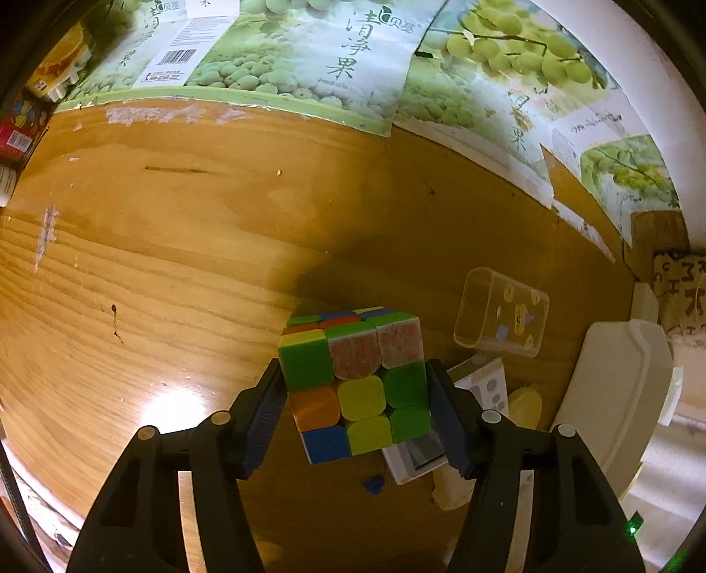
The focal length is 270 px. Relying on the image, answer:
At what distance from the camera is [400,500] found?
166 millimetres

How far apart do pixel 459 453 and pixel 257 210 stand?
0.146 m

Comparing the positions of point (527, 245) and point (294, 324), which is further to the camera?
point (527, 245)

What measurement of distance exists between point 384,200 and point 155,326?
15.6cm

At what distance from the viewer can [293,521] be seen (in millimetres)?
150

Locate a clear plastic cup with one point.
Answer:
[501, 310]

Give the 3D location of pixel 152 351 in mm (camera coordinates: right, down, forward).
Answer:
(-121, 34, 128)

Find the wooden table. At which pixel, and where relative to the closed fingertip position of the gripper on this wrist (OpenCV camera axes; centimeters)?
(176, 264), offset (-10.0, -5.2, -0.1)

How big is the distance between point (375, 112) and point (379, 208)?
2.69 inches

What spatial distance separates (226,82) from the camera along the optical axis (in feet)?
0.415

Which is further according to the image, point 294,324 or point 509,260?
point 509,260

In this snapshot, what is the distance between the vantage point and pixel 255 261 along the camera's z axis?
13.9 centimetres

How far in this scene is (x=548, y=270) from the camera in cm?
18.2

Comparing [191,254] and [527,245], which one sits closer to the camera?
[191,254]

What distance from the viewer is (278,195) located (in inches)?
5.51

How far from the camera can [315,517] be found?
15.3cm

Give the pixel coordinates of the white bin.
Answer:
(618, 396)

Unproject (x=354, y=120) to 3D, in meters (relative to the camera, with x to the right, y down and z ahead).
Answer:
(0.000, -0.109, 0.145)

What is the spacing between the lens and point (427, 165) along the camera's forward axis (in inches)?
6.16

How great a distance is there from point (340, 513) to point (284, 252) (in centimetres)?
19.1

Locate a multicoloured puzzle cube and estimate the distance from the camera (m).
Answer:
(355, 383), 0.097 m

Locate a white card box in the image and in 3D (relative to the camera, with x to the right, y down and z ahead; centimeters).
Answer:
(419,453), at (3.9, 9.3, 13.7)
